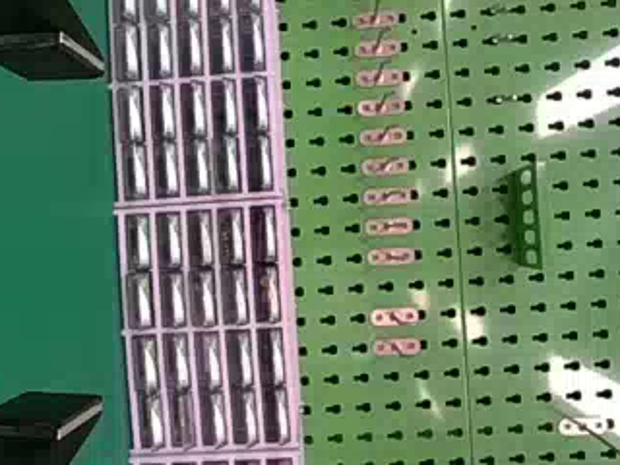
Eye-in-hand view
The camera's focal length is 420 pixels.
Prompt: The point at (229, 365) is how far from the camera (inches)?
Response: about 21.6 inches

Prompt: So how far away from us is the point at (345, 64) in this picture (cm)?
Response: about 70.6 centimetres

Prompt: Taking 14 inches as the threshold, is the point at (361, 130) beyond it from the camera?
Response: yes

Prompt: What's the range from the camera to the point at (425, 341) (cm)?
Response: about 69.6 centimetres

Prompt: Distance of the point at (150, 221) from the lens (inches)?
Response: about 21.7 inches

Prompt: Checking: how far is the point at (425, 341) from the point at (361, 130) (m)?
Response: about 0.369 metres

